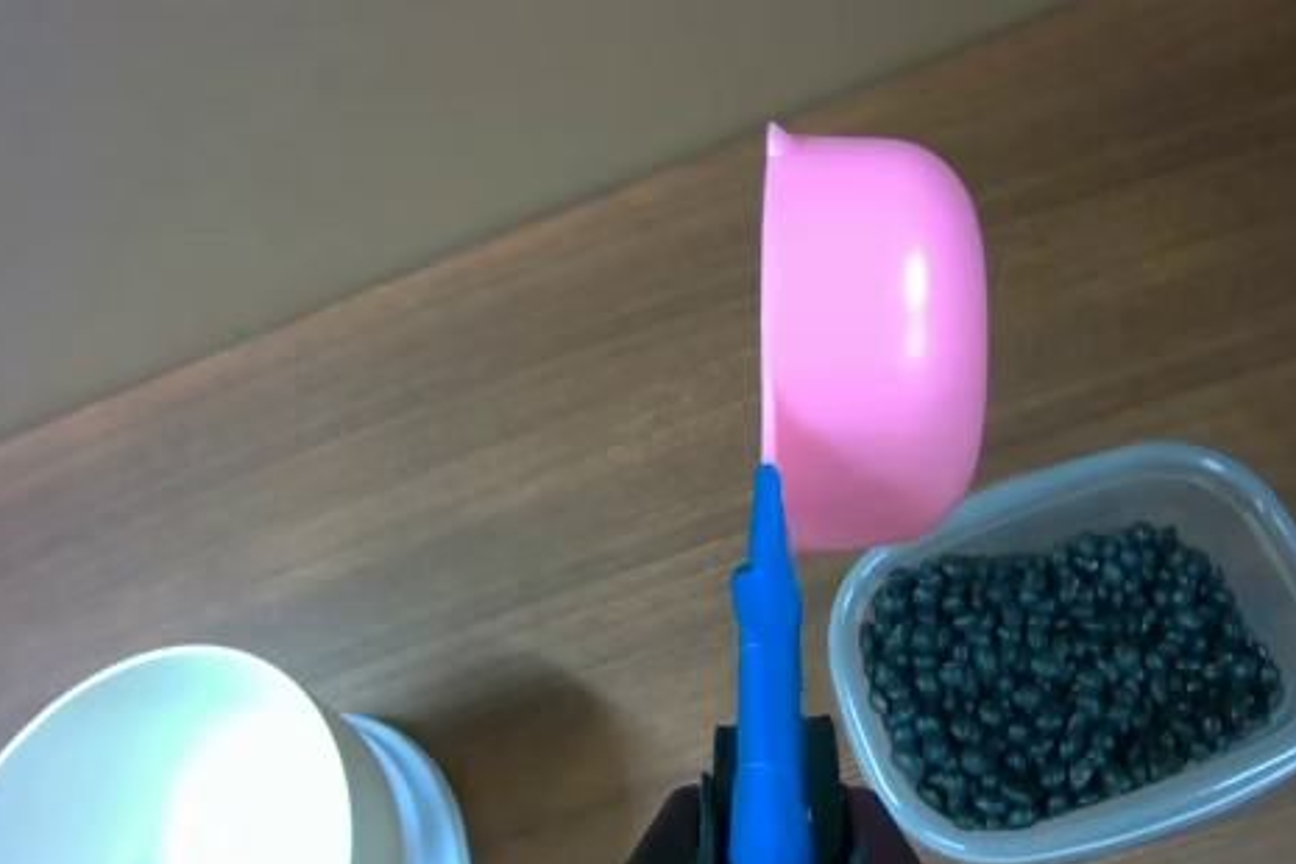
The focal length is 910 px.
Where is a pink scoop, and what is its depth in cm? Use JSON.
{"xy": [876, 333], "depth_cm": 12.7}
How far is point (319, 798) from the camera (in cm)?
35.9
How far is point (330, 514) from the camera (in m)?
0.47
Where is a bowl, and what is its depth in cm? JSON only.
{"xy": [1160, 483], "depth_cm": 32.0}
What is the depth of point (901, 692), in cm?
29.9
